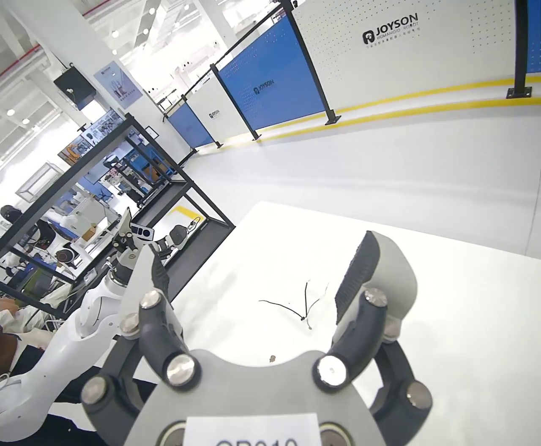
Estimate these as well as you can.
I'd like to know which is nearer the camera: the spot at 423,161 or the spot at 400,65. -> The spot at 423,161.
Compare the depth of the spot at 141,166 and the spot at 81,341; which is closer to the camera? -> The spot at 81,341.
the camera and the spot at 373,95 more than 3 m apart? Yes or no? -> No.
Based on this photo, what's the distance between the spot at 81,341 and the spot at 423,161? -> 1.7 m.
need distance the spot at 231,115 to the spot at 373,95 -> 1.9 m.
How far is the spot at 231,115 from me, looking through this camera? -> 2.9 m.
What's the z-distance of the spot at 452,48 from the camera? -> 1.2 m.
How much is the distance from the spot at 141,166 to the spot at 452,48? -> 3.6 m.
